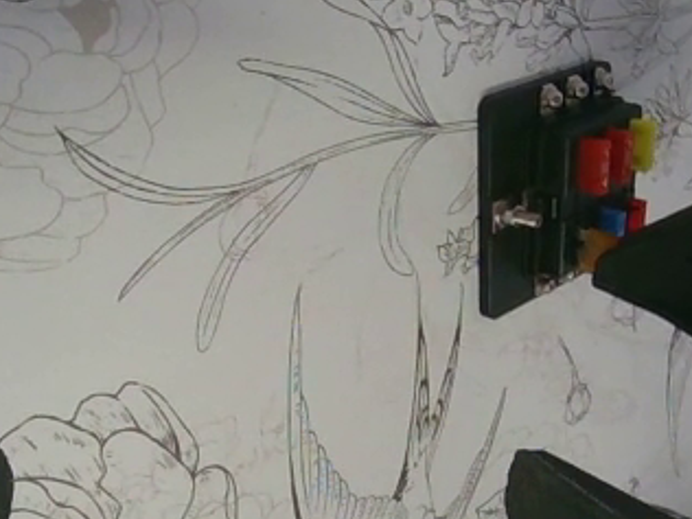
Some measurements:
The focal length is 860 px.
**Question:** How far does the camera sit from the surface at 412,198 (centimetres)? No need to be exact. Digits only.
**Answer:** 30

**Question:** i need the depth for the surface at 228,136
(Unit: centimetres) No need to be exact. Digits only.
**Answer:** 24

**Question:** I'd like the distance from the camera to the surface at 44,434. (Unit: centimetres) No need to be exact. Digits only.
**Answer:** 23

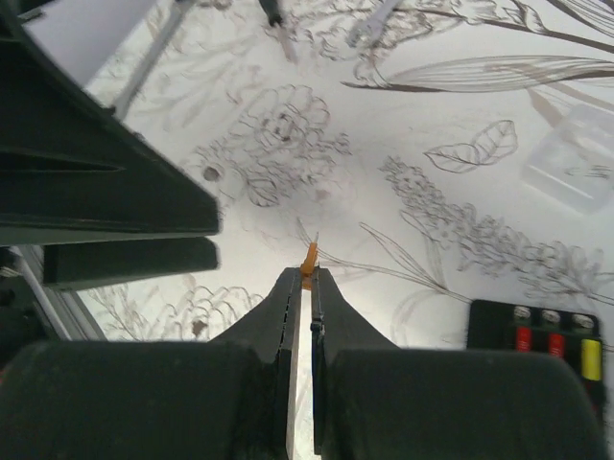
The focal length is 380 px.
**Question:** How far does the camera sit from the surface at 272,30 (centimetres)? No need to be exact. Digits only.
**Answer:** 43

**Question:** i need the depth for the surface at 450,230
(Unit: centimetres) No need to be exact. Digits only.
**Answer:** 27

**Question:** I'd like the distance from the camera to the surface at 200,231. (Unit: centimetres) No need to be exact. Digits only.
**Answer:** 13

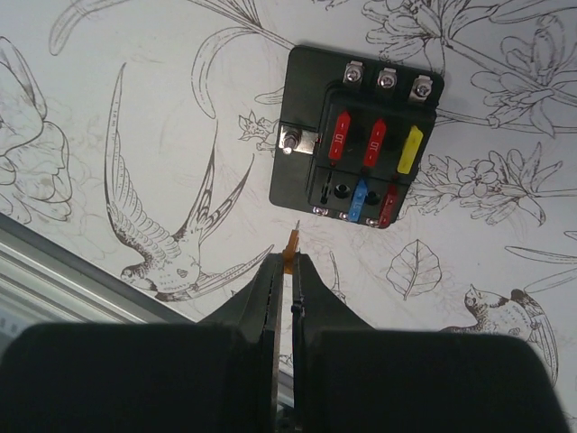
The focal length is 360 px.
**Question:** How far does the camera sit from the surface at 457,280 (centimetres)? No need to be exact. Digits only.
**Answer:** 22

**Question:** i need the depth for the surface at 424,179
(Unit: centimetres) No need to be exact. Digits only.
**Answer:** 19

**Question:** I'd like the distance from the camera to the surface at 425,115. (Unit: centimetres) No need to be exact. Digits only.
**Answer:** 15

